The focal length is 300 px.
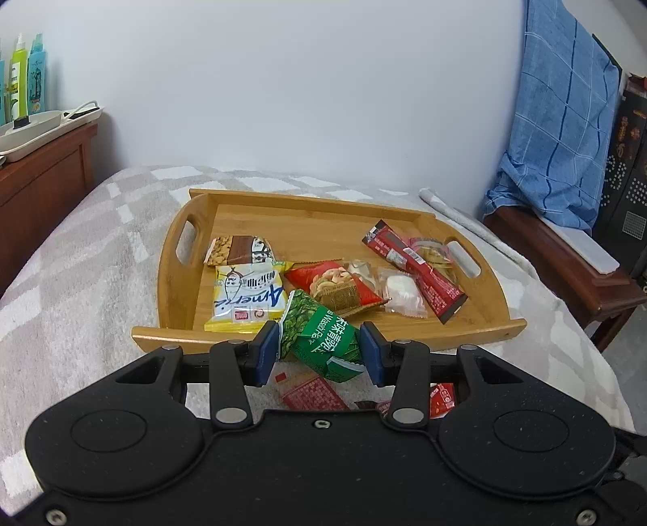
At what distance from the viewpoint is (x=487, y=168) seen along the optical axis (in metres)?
0.693

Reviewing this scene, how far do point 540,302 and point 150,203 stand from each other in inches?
23.73

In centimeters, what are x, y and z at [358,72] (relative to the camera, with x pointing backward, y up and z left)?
(-53.1, 37.2, -7.3)

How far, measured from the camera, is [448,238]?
40.4 cm

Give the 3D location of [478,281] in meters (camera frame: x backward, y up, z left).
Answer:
(-0.332, -0.031, -0.191)

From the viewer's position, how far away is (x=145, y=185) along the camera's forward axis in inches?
17.56

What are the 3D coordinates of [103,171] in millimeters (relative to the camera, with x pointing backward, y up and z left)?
(-550, 196, 509)

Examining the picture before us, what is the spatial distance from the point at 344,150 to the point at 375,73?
7.29 inches

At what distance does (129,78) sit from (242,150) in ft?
1.013

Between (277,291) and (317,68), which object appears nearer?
(277,291)

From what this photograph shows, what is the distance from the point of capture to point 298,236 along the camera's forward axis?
365 millimetres

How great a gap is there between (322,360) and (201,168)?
53.2 cm

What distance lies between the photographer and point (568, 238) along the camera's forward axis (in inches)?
22.88

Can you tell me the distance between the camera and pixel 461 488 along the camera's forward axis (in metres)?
0.038

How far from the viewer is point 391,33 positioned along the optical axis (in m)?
0.483

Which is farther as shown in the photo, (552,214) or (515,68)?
(552,214)

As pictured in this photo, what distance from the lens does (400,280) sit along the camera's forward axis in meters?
0.297

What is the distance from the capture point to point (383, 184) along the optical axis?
68.8 cm

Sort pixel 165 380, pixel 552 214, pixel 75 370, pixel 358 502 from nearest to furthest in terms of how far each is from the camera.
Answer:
pixel 358 502 → pixel 165 380 → pixel 75 370 → pixel 552 214

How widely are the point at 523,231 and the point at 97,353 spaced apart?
763 millimetres

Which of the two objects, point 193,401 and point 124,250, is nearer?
point 193,401

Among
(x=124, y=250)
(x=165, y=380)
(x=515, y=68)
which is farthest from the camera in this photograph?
(x=515, y=68)

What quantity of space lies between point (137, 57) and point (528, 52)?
2.851 feet
